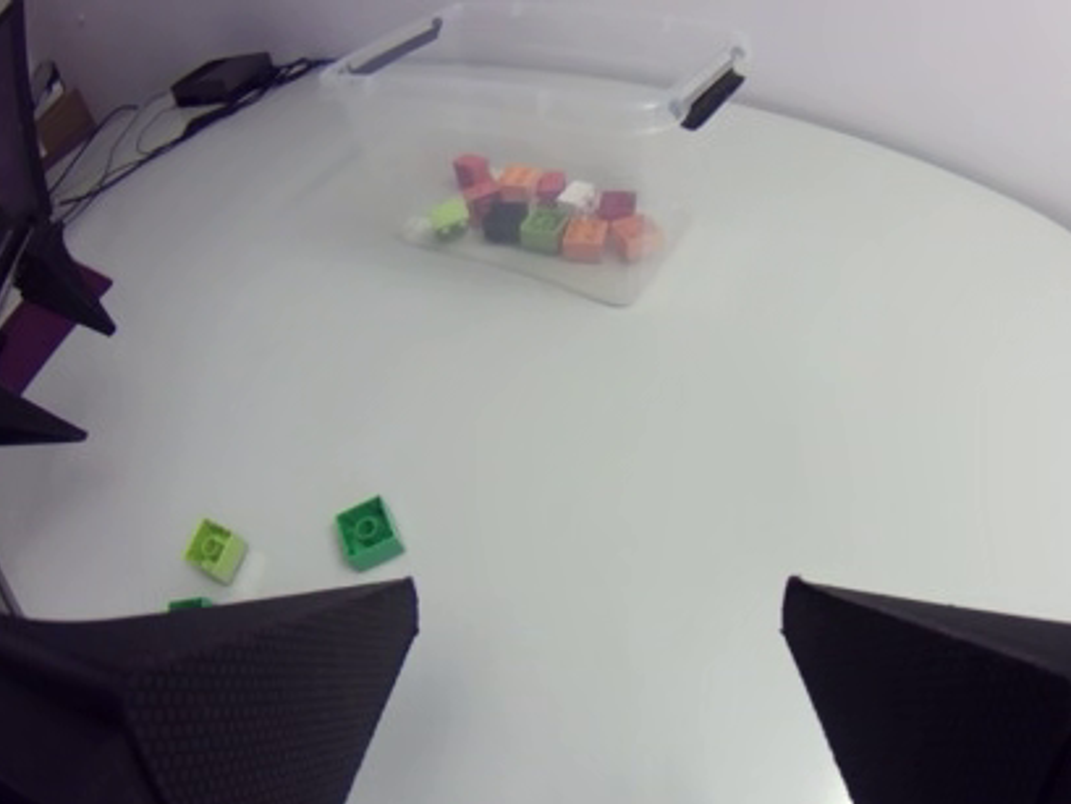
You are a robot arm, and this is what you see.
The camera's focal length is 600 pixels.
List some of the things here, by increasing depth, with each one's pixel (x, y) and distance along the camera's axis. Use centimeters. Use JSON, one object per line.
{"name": "lime green toy brick", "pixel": [213, 548], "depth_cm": 32.0}
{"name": "clear plastic container", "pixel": [553, 142], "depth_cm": 32.5}
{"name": "lime green toy brick", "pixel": [367, 532], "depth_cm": 33.3}
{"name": "red toy brick", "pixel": [614, 205], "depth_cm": 35.4}
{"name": "white toy brick", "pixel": [580, 197], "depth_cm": 36.1}
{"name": "orange toy brick", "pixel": [519, 182], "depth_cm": 37.1}
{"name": "orange toy brick", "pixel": [632, 239], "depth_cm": 37.7}
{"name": "red toy brick", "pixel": [472, 171], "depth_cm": 38.1}
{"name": "orange toy brick", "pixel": [582, 239], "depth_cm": 39.6}
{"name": "lime green toy brick", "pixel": [543, 229], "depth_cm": 40.5}
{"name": "lime green toy brick", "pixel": [451, 218], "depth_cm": 44.0}
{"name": "black power adapter", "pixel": [226, 79], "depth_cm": 76.4}

